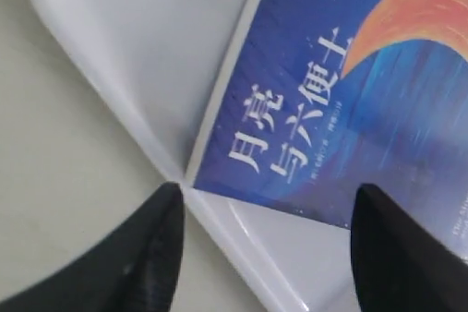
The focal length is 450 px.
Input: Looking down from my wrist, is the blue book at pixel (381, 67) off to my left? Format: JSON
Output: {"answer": false}
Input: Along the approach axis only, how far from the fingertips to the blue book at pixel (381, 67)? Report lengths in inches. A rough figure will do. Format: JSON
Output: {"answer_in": 5}
